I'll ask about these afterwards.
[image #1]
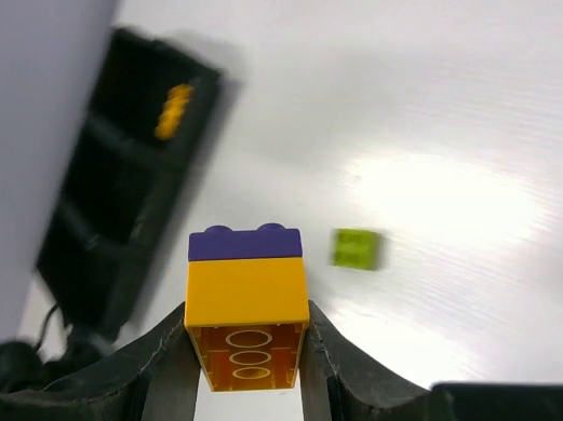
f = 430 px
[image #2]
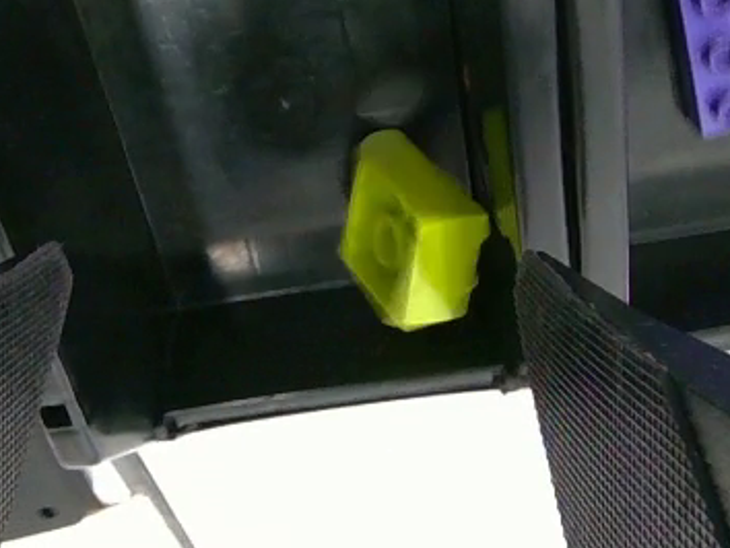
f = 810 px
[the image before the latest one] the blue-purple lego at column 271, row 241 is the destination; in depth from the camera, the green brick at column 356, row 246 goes closer
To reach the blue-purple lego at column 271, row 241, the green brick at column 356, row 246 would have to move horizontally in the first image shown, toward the left.
